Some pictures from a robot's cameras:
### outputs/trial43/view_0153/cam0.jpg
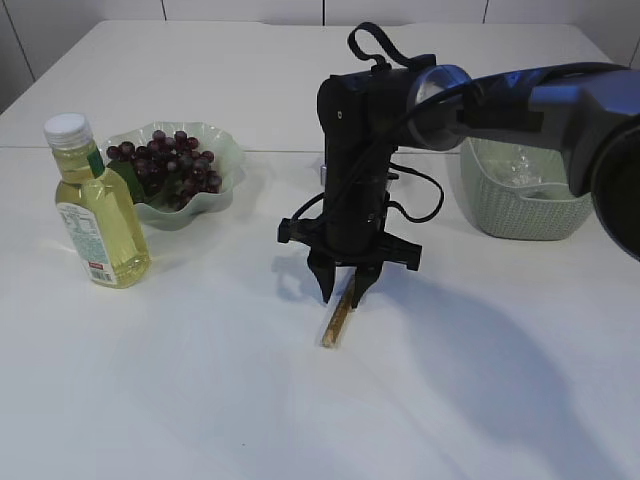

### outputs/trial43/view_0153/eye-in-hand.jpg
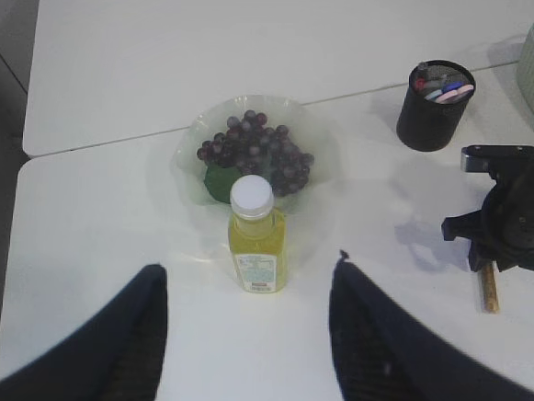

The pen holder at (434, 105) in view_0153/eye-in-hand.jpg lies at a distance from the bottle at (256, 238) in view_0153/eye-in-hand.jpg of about 30 cm.
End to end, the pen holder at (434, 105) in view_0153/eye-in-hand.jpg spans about 13 cm.
